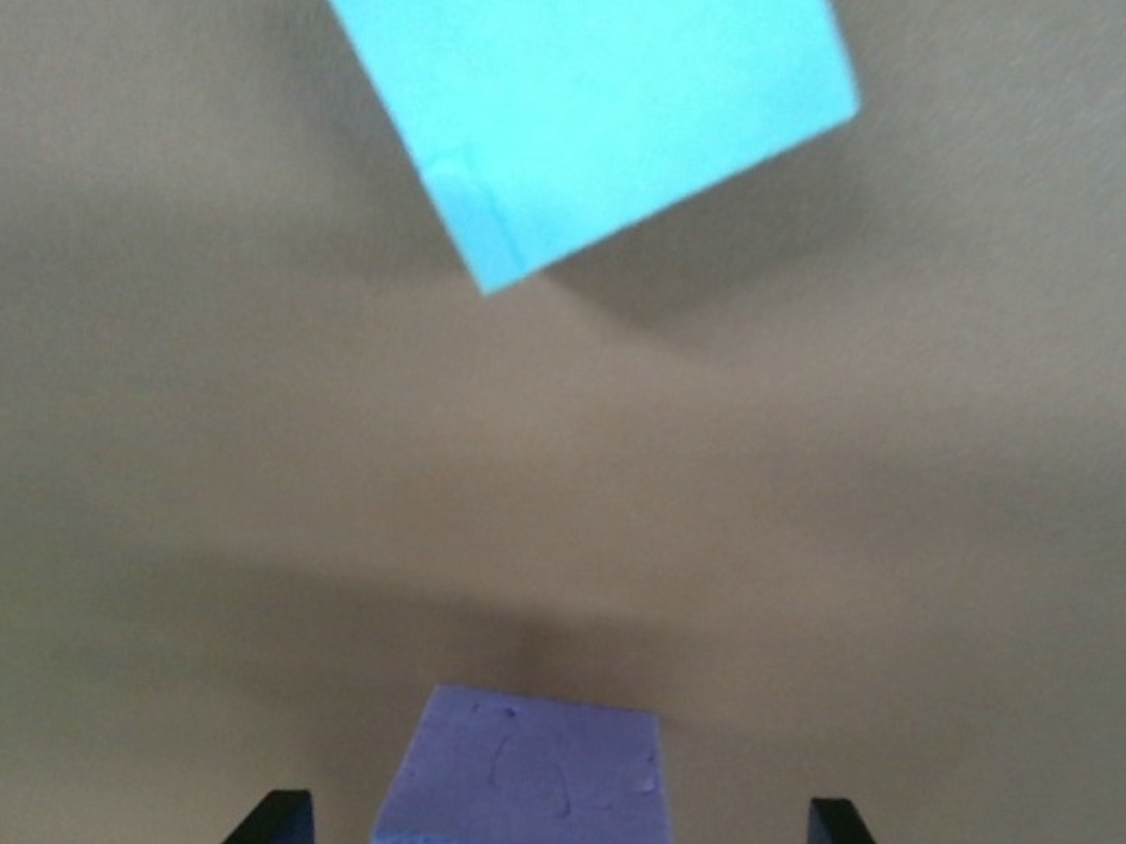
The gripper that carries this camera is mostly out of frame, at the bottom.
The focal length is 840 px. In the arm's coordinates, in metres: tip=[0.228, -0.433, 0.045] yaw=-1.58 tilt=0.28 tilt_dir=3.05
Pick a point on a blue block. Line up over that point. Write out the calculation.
Blue block: pixel (557, 117)
Spot straight below the gripper: (562, 839)
Gap right in the image: about 0.006 m
Gap up in the image: about 0.127 m
Image right, in the arm's axes = (cos(yaw), sin(yaw)) = (cos(-1.58), sin(-1.58)) = (-0.009, -1.000)
Image up, in the arm's axes = (-sin(yaw), cos(yaw)) = (1.000, -0.009)
Move = gap right * image right + gap up * image up = 0.006 * (-0.009, -1.000) + 0.127 * (1.000, -0.009) = (0.127, -0.007) m
Goal = tip + move = (0.228, -0.433) + (0.127, -0.007) = (0.355, -0.440) m
Distance to move = sqrt(0.127^2 + (-0.007)^2) = 0.127 m
Lined up to begin with (within 0.02 m)? 0.127 >= 0.02, so no
